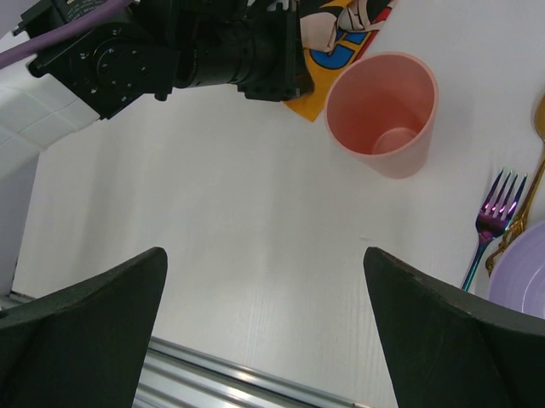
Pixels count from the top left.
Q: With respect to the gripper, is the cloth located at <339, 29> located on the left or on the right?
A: right
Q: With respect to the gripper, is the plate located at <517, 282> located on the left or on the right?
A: right
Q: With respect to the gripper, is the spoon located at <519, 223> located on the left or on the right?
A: right
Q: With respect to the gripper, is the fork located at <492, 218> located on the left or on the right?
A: right
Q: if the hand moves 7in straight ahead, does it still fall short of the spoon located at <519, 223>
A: no
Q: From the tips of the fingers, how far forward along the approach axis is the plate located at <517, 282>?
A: 2.3in
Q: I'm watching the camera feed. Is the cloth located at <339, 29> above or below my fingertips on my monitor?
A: above
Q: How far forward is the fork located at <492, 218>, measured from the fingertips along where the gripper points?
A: 4.5in
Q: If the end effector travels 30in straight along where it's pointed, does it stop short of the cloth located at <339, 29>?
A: no
